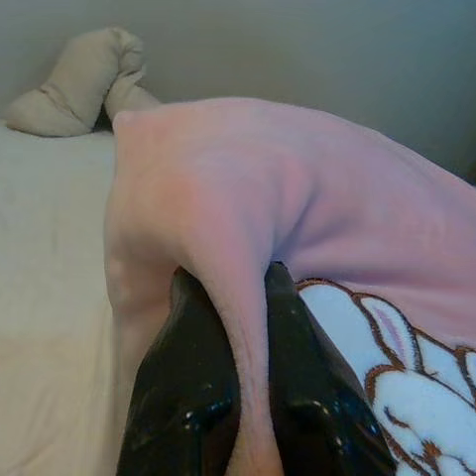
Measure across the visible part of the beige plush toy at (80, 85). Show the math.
Actual span ≈ 41.4 cm
Edge pixels: (6, 115), (143, 60)
Span in the image = √((143 - 6)² + (115 - 60)²) = 148 px
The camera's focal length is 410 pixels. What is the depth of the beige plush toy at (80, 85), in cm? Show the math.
Distance = focal length × actual span / span in the image = 410 × 41.4 / 148 = 114.7 cm
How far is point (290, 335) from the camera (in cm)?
6.4
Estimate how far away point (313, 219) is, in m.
0.118
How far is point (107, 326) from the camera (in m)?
0.449
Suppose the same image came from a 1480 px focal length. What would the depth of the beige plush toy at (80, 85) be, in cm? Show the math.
Distance = focal length × actual span / span in the image = 1480 × 41.4 / 148 = 414.0 cm
